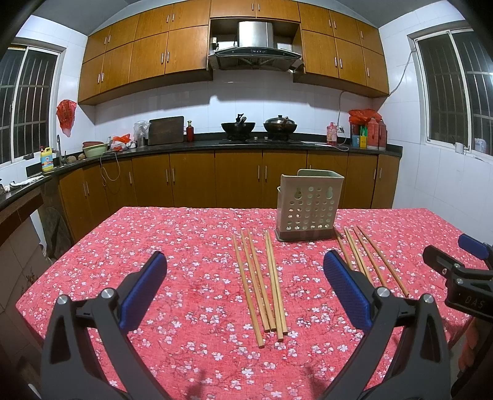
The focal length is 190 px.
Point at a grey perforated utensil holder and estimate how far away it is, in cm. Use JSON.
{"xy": [308, 196], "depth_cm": 36.3}
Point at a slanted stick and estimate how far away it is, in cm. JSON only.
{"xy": [245, 247], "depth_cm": 36.4}
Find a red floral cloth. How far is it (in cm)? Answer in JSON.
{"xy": [194, 338], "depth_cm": 17.8}
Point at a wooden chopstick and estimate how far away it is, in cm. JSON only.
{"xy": [259, 338], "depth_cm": 18.1}
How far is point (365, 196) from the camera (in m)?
1.648
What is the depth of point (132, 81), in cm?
135.5
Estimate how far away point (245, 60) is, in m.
1.443
